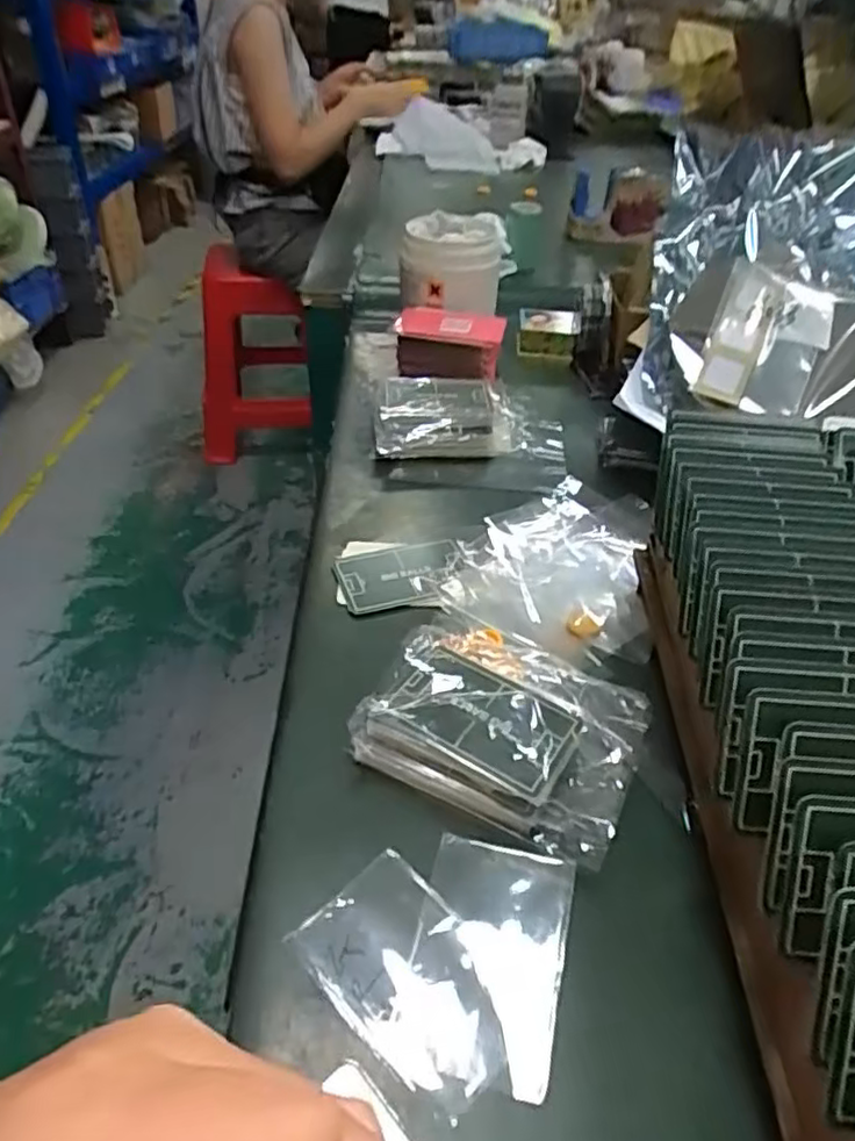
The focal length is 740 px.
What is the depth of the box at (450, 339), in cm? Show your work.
Edges: (394, 329), (504, 334)
Real span: about 10.2 cm
Apparent span = sqrt((504 - 394)^2 + (334 - 329)^2) = 110 px
Depth = focal length * real span / apparent span = 740 * 10.2 / 110 = 68.6 cm
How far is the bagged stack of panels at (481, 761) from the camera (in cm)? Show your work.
Edges: (360, 701), (619, 819)
Real span: about 13.7 cm
Apparent span = sqrt((619 - 360)^2 + (819 - 701)^2) = 285 px
Depth = focal length * real span / apparent span = 740 * 13.7 / 285 = 35.6 cm
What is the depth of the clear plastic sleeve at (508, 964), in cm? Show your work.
Edges: (544, 855), (513, 1099)
Real span: about 9.6 cm
Apparent span = sqrt((544 - 513)^2 + (1099 - 855)^2) = 246 px
Depth = focal length * real span / apparent span = 740 * 9.6 / 246 = 28.9 cm
